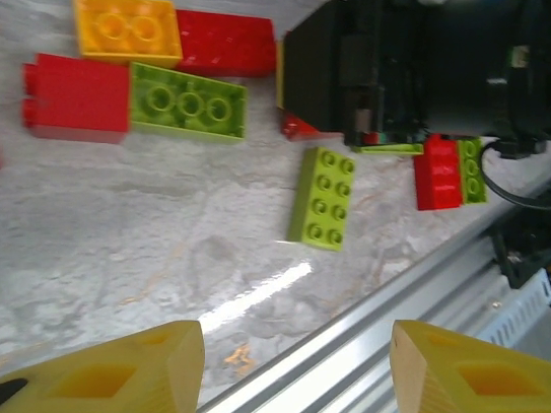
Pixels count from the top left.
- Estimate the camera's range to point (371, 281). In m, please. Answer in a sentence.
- The depth is 0.298 meters.
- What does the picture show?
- A robot gripper's view of colorful toy building bricks scattered on a grey marbled surface.
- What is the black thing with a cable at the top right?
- It is a dark, boxy piece of equipment, seen only in part.
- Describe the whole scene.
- Red, green and yellow-orange toy bricks lie on a grey, marble-patterned surface, with one green brick standing apart near the middle. Two yellow gripper fingers show at the bottom, and a black device with a cable covers part of the top right. A silvery metal rail runs diagonally along the lower right.
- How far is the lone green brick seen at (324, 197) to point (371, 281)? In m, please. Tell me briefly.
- Roughly 0.085 meters in a straight line.
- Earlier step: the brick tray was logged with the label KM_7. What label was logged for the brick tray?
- The brick tray was logged with the label KM_7.
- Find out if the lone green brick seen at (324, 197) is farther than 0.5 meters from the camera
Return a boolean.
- False
